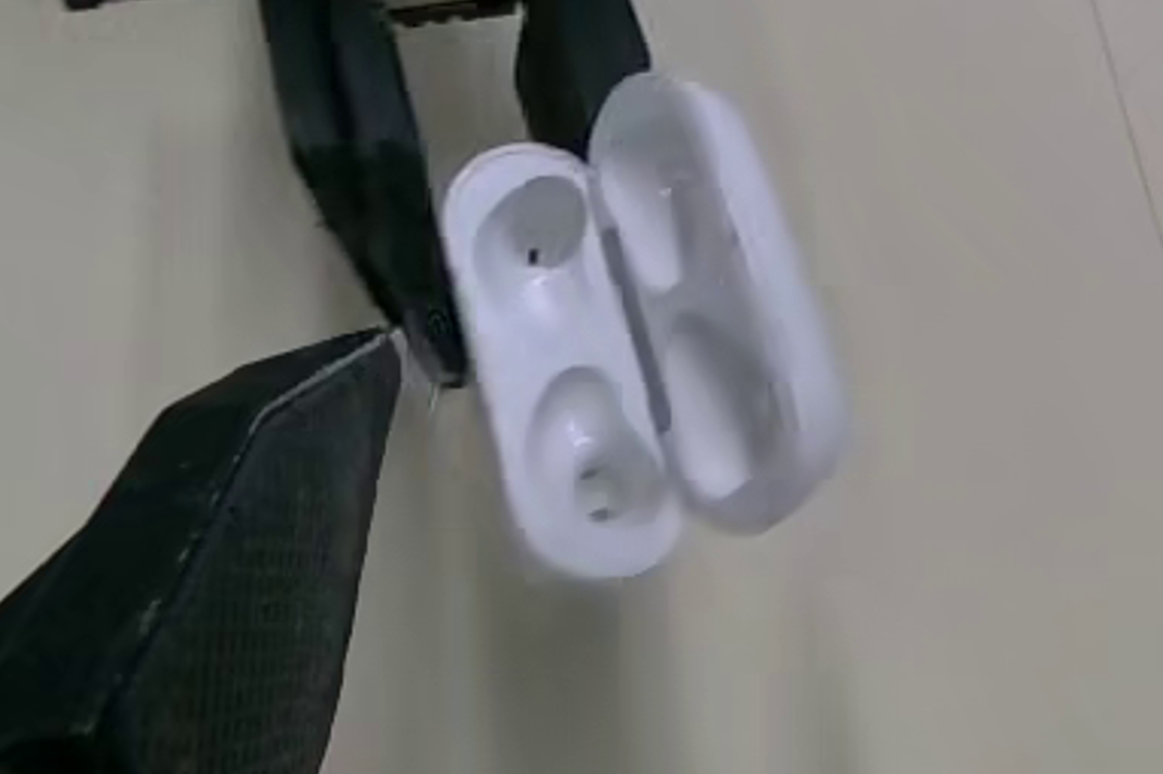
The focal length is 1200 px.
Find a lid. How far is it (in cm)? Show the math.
Pixel: (702, 174)
Edges: (657, 73), (782, 521)
Size in pixels = sqrt((782 - 657)^2 + (521 - 73)^2) = 465 px
True size: about 5.4 cm
Distance from the camera = focal length * true size / size in pixels = 1200 * 5.4 / 465 = 13.9 cm
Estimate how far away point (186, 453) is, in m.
0.071
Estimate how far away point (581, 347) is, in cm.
13.9
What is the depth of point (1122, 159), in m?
0.359
